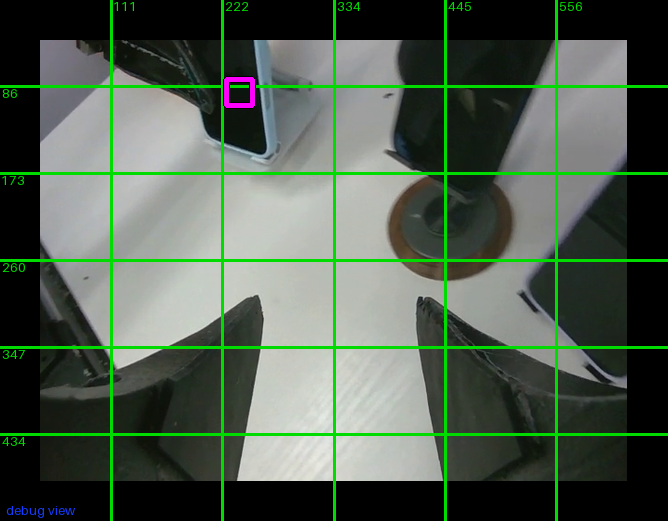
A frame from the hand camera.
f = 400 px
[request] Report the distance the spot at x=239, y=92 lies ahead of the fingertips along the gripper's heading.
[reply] about 8.2 inches
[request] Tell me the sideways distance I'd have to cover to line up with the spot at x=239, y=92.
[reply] 3.0 inches to the left
